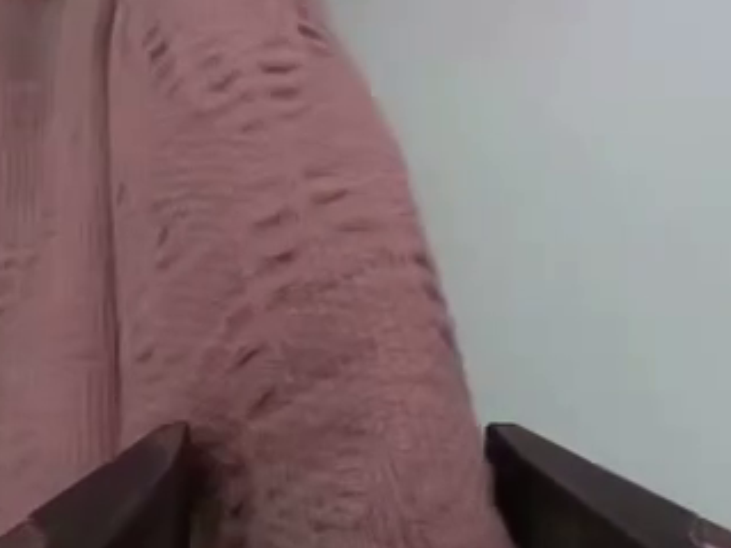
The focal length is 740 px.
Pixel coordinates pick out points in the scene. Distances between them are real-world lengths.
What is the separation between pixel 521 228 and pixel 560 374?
0.044 meters

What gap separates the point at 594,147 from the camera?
0.229 meters

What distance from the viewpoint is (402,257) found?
0.359 ft

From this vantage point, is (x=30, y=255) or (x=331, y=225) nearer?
(x=331, y=225)

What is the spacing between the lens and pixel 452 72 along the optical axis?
0.777 feet

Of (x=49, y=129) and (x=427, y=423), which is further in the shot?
(x=49, y=129)

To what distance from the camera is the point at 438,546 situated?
0.084m

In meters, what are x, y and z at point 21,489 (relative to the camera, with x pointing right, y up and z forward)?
(-0.066, -0.041, 0.133)

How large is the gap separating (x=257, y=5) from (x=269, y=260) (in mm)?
59

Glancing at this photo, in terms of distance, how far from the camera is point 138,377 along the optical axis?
0.115 metres

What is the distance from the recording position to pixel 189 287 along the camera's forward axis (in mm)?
113

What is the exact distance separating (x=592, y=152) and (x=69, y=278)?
0.152m

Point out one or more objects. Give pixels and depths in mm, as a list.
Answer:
- cloth [296,418]: 96 mm

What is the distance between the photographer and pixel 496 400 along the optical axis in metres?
0.171

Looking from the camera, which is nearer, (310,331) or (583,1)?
(310,331)

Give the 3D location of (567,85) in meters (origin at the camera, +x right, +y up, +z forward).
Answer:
(0.061, 0.057, 0.243)

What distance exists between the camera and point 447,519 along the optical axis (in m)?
0.087

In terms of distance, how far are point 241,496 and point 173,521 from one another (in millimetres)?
11
